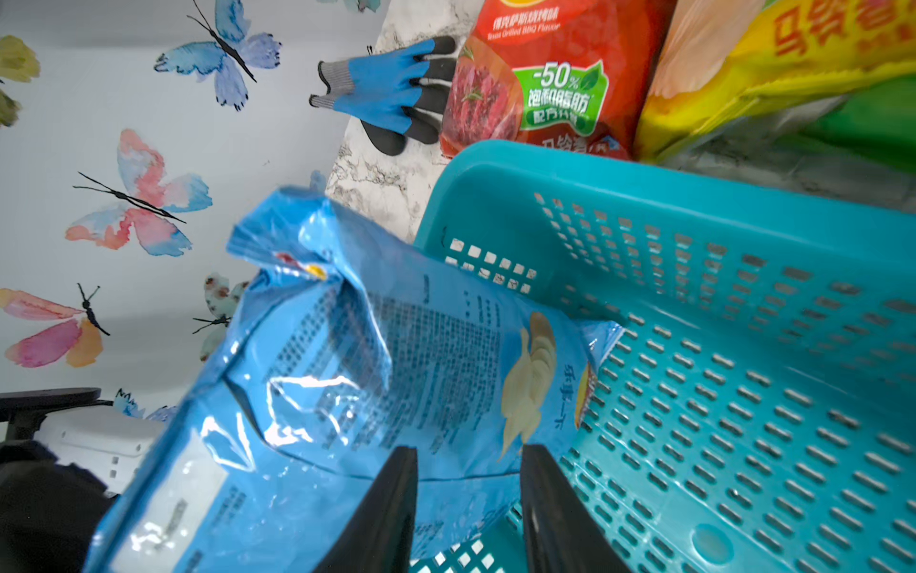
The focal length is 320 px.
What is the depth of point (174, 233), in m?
0.443
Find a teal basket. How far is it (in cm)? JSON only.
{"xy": [739, 460], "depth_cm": 16.0}
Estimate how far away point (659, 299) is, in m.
0.184
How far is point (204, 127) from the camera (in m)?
0.418
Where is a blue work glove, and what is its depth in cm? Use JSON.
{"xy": [377, 90], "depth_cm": 37.4}
